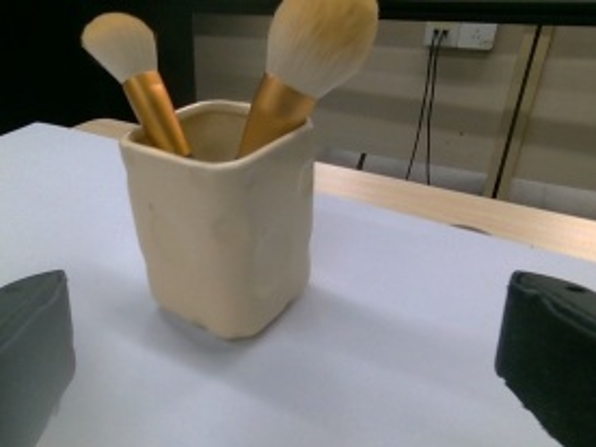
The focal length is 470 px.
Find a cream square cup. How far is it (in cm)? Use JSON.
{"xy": [223, 210], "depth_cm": 21.1}
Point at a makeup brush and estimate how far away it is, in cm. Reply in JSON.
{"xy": [322, 29], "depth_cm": 20.3}
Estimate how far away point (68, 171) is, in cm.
48.2
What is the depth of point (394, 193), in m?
0.45
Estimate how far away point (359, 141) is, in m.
1.53
